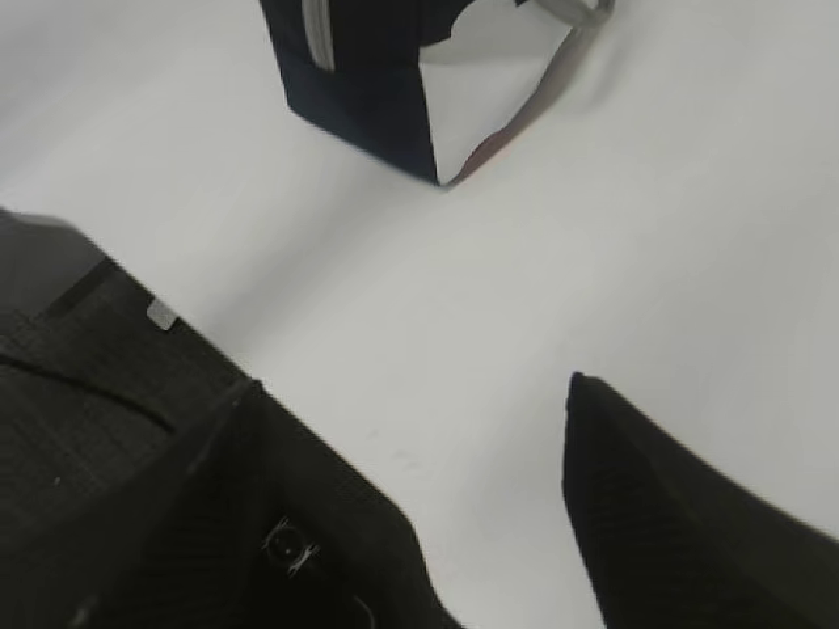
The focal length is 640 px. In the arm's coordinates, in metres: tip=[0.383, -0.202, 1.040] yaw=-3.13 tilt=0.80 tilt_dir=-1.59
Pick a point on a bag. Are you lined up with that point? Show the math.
Bag: at (369, 92)
Going straight down, the gripper lands at: (391, 504)
Error right in the picture ≈ -0.017 m
Error up in the picture ≈ 0.246 m
Picture right, in the arm's axes = (cos(yaw), sin(yaw)) = (cos(-3.13), sin(-3.13)) = (-1.000, -0.012)
Picture up, in the arm's axes = (-sin(yaw), cos(yaw)) = (0.012, -1.000)
Move = error right × picture right + error up × picture up = -0.017 × (-1.000, -0.012) + 0.246 × (0.012, -1.000) = (0.020, -0.246) m
New position = tip + move = (0.383, -0.202) + (0.020, -0.246) = (0.403, -0.448) m
Length of the move = √(0.020² + (-0.246)²) = 0.247 m
Lined up (within 0.02 m)? 0.247 ≥ 0.02, so no
